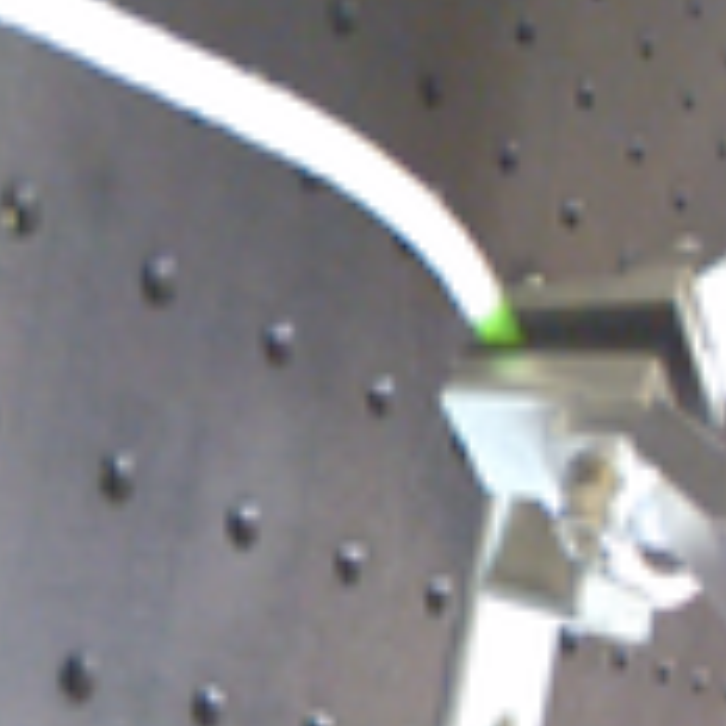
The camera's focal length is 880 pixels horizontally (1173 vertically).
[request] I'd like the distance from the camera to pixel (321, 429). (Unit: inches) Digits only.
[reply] 6.2
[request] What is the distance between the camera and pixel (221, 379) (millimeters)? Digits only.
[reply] 144
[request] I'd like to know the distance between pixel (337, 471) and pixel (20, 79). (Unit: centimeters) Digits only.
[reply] 7.6
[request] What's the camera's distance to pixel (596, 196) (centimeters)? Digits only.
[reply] 21.3
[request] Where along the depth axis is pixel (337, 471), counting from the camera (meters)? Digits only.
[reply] 0.159
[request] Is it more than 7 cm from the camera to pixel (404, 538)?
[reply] yes
